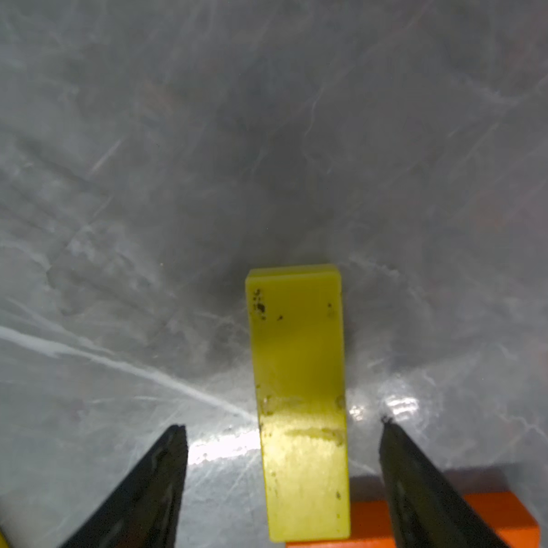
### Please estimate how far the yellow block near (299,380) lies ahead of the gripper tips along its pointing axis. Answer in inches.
Around 0.4 inches forward.

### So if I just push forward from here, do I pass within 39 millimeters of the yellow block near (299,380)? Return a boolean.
true

